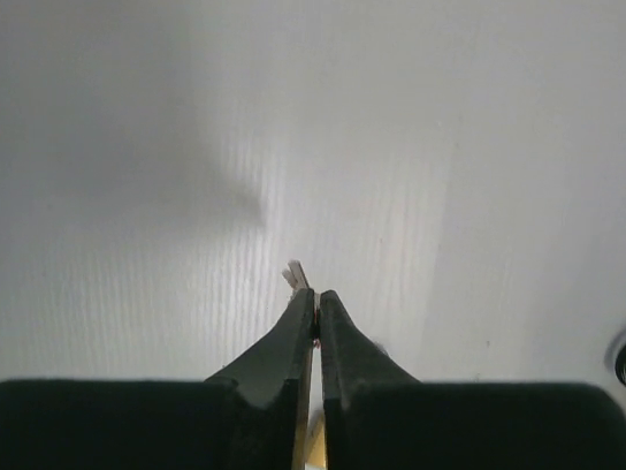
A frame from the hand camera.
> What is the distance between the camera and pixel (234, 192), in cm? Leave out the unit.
19.5
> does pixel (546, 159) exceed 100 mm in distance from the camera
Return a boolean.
true
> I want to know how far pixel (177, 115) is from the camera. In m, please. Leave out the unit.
0.179
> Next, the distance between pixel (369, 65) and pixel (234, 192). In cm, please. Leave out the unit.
8.2
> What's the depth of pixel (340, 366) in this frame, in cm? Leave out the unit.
8.2
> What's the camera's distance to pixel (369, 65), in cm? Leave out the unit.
19.6
